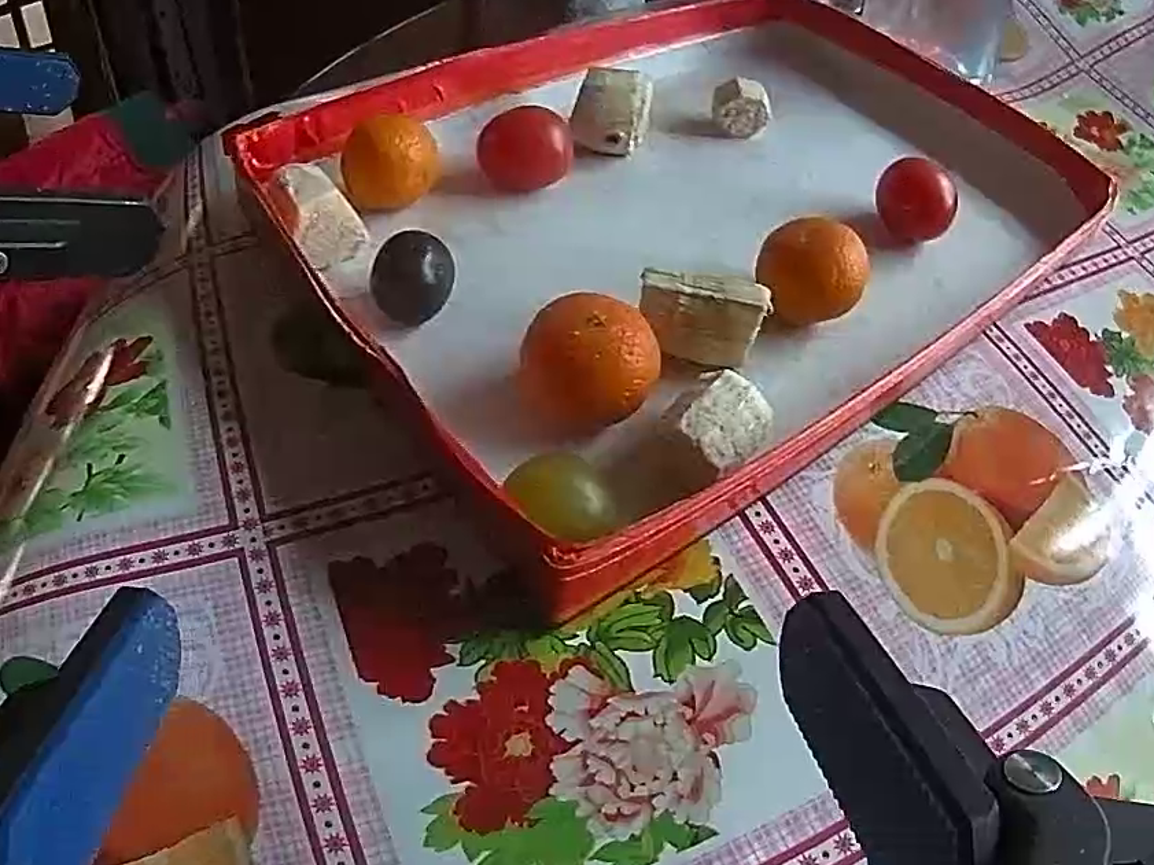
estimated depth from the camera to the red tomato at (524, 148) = 0.288 m
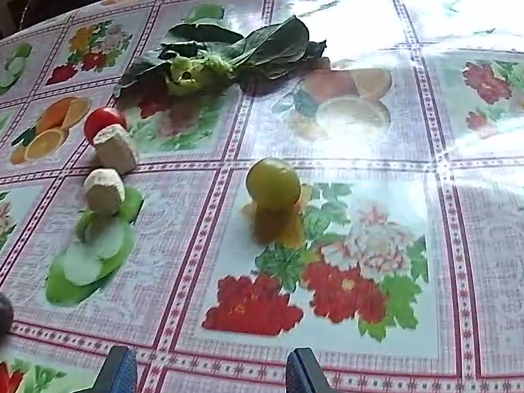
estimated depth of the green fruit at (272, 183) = 0.190 m
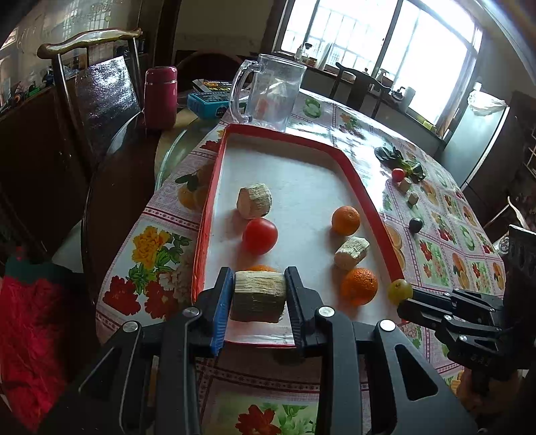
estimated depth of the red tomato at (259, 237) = 0.178 m
